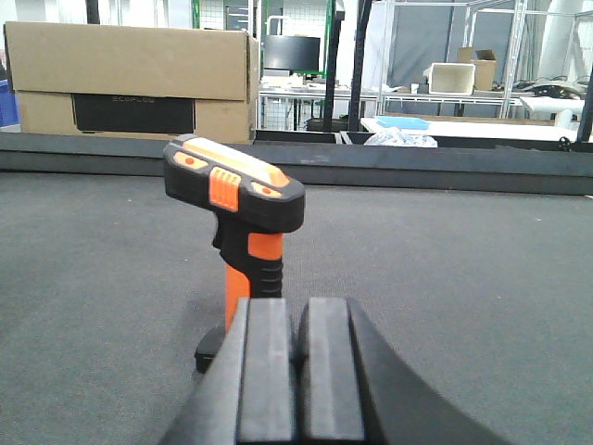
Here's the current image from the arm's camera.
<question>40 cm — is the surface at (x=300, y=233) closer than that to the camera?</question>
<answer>no</answer>
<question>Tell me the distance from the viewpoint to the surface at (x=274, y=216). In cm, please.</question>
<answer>31.1 cm</answer>
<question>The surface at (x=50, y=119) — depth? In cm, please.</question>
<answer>98.0 cm</answer>
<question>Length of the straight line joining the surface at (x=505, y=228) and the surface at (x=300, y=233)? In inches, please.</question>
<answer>13.3 in</answer>
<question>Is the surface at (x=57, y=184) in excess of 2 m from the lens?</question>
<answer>no</answer>
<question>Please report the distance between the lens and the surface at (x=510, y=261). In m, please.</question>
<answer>0.620 m</answer>
